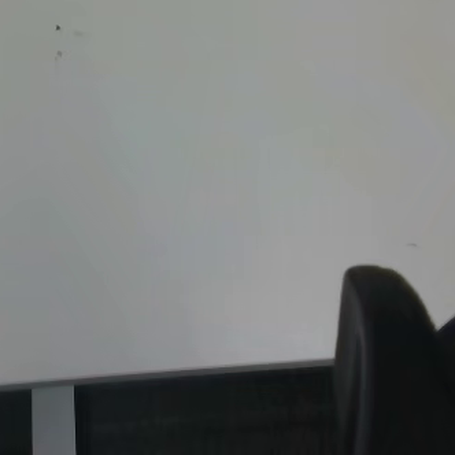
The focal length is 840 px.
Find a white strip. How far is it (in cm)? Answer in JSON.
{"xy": [52, 403], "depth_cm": 120.9}
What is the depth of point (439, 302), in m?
0.475
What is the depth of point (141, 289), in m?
0.481
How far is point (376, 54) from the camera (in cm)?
55.2
